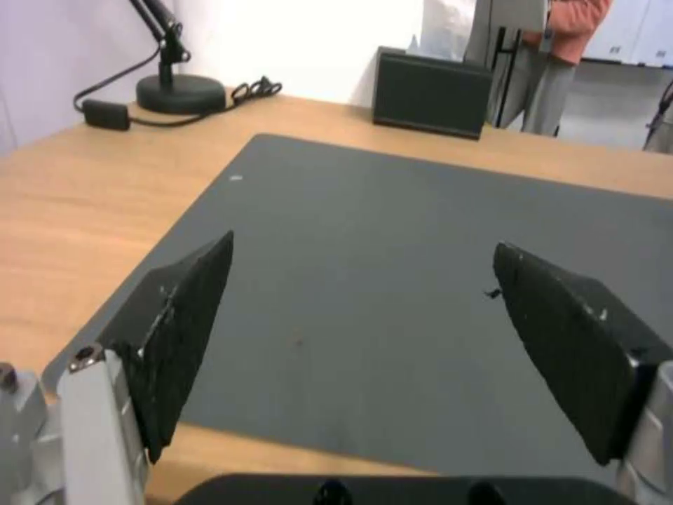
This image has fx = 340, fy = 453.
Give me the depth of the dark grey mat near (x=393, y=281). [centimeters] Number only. 28.1
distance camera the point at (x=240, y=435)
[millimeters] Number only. 174
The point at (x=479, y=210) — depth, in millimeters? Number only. 404
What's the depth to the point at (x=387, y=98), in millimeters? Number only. 625
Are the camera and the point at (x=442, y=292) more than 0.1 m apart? yes
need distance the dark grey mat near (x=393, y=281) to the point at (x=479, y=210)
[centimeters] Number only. 18.2
